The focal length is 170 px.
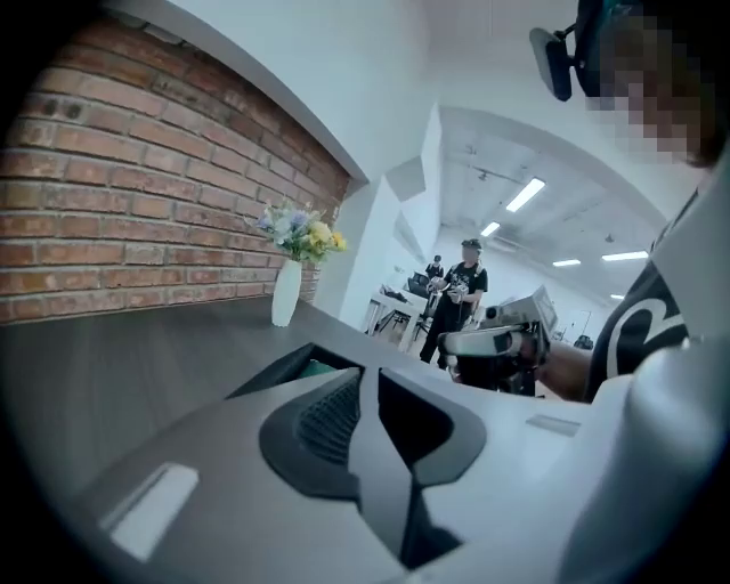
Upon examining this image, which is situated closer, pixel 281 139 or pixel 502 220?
pixel 281 139

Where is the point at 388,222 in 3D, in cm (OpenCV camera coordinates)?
(13.7, -43.6, 105.6)

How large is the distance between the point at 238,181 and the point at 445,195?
431.7 cm

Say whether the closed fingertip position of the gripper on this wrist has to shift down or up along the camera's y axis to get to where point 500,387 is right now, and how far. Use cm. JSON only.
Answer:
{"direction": "down", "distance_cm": 8.1}

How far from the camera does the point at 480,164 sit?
2063mm

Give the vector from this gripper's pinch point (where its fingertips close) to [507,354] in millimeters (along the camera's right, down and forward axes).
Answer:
(156, 21, 53)

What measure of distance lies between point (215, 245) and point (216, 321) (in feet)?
0.735

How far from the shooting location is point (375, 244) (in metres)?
1.012

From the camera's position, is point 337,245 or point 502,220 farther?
point 502,220

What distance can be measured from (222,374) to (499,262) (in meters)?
5.771

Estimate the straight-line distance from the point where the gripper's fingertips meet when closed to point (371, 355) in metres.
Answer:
0.442

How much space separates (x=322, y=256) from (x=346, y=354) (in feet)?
0.961

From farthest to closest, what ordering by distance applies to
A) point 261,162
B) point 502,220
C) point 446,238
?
point 446,238
point 502,220
point 261,162

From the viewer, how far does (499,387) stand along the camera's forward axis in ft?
0.614

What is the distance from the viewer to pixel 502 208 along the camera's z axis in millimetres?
3039

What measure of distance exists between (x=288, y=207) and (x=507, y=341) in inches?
21.20

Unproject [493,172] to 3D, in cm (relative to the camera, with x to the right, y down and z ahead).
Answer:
(205.2, -192.6, 210.0)

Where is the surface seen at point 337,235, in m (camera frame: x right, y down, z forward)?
(-0.093, -0.172, 0.516)

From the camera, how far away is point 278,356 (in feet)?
1.223

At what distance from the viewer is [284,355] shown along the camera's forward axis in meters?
0.385

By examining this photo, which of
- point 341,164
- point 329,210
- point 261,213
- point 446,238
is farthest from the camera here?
point 446,238

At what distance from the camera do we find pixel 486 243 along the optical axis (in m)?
4.308

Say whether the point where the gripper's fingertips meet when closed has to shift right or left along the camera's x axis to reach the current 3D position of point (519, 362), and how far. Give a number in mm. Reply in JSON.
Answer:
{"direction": "right", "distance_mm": 193}

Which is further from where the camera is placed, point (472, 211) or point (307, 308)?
point (472, 211)

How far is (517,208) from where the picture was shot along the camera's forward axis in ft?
7.802

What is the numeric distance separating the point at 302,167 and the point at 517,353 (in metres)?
0.815

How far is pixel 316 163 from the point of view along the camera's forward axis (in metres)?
0.611
